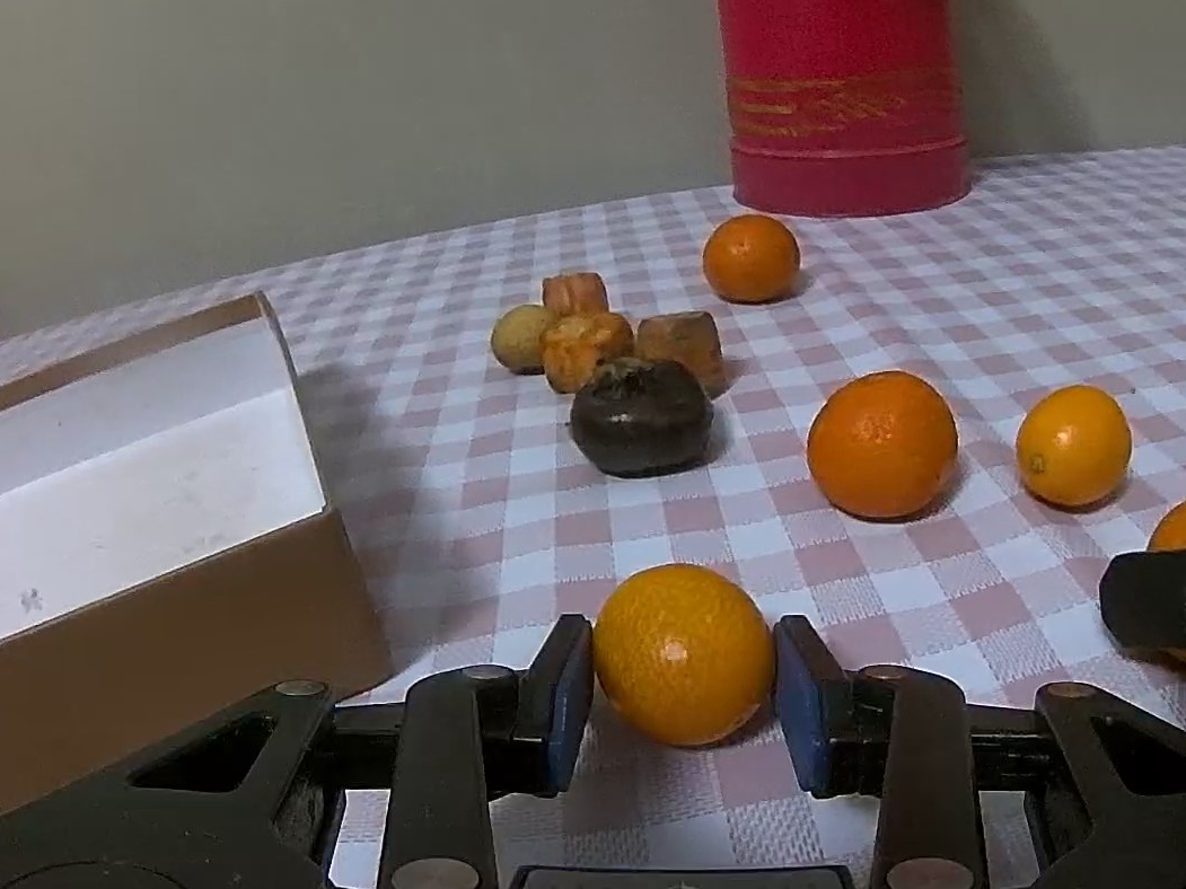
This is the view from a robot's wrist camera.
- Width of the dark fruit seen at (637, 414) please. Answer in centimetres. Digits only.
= 4.1
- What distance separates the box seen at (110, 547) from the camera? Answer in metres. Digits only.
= 0.239
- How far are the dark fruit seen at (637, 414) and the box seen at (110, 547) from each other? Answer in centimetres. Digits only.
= 18.8
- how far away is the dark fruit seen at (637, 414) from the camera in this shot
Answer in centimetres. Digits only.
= 23.9
